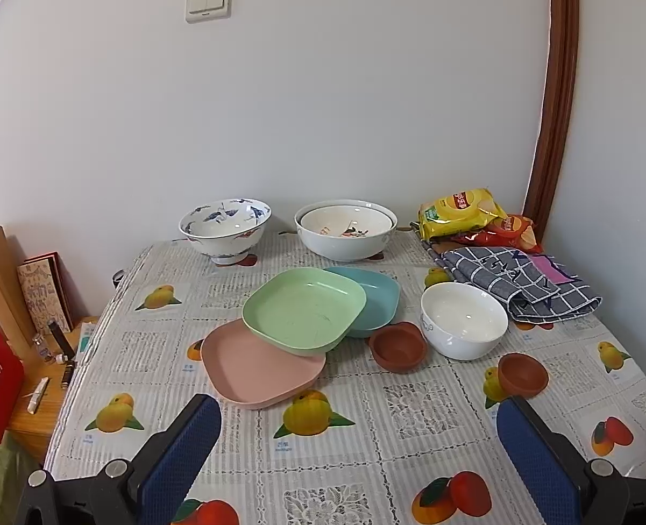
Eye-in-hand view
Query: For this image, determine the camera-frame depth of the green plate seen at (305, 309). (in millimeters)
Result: 442 millimeters
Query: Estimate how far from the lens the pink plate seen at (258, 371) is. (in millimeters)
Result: 383 millimeters
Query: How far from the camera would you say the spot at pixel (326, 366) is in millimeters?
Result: 396 millimeters
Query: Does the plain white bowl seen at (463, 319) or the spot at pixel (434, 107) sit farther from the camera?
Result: the spot at pixel (434, 107)
